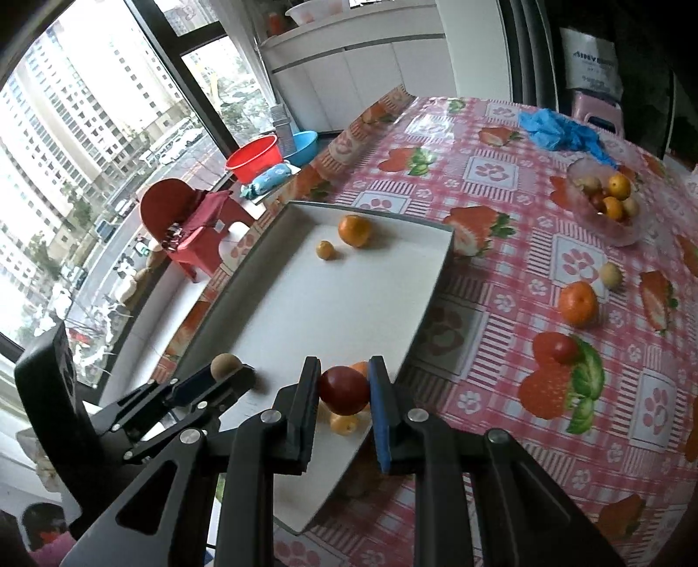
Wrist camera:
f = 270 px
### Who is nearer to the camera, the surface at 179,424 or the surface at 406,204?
The surface at 179,424 is closer to the camera.

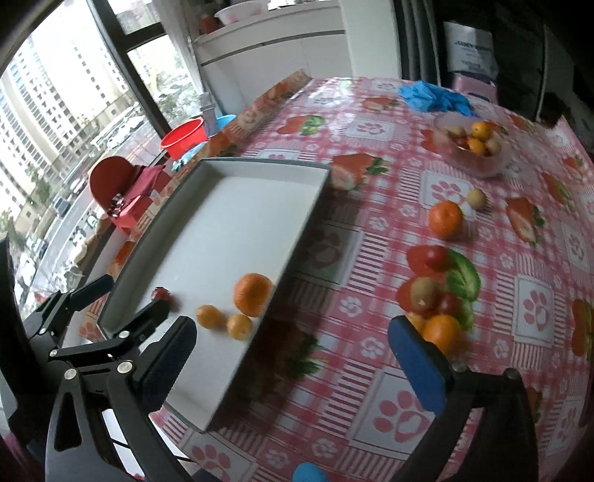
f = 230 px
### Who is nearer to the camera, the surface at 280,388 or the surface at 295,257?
The surface at 280,388 is closer to the camera.

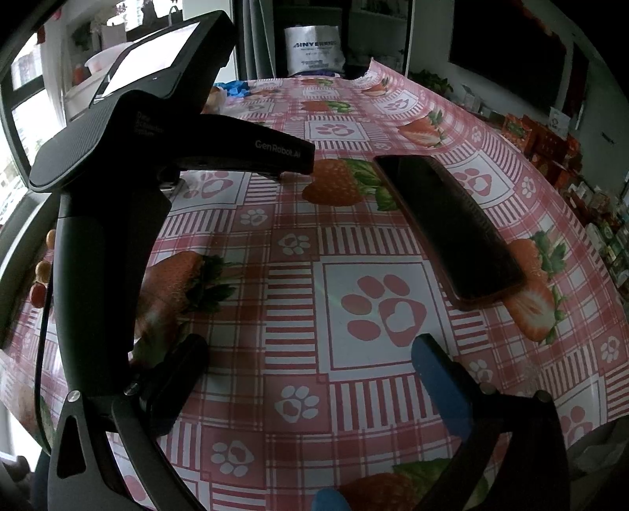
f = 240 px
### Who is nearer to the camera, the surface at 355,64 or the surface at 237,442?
The surface at 237,442 is closer to the camera.

